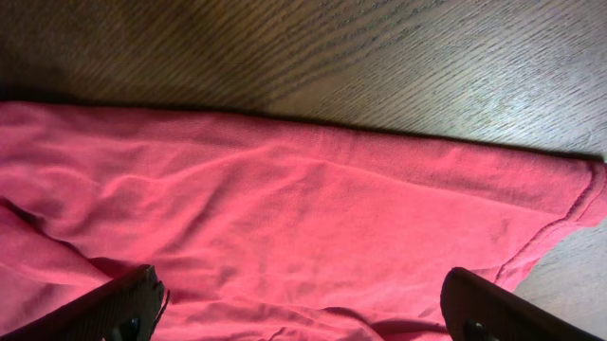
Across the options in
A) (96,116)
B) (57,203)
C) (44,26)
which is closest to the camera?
(44,26)

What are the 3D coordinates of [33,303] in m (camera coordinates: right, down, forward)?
(-0.211, 0.106, 0.241)

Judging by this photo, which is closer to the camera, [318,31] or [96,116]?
[318,31]

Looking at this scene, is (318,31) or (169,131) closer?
(318,31)

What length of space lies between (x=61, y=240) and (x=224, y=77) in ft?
0.518

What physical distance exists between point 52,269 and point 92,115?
0.125m

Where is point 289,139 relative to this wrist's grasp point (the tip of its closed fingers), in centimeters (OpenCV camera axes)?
(-0.6, -5.1, 6.8)

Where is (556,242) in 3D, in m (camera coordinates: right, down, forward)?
(0.164, 0.047, 0.195)

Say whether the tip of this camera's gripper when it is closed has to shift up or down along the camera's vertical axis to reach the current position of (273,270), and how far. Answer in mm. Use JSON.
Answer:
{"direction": "down", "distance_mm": 37}

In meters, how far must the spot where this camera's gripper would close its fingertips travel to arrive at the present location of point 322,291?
0.149

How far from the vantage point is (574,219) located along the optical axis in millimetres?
177

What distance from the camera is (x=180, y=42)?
0.452 feet

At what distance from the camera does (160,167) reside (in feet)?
0.557

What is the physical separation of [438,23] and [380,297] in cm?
19.3

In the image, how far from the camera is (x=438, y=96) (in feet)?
0.495

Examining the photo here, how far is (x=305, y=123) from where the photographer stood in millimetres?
159

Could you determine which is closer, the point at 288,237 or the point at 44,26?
the point at 44,26

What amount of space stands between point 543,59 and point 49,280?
327 mm

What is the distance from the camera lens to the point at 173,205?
184 mm

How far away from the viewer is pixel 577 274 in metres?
0.225

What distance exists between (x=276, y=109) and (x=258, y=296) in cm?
15.1

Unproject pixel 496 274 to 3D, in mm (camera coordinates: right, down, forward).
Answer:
(139, 75, 217)

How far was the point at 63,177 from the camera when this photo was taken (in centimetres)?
16.9

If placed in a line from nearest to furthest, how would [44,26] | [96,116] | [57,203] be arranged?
[44,26] < [96,116] < [57,203]

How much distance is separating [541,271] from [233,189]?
0.749ft

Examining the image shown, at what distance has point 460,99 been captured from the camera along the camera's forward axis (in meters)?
0.152

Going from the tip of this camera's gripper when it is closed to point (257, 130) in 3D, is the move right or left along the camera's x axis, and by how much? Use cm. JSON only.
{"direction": "left", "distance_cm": 2.2}
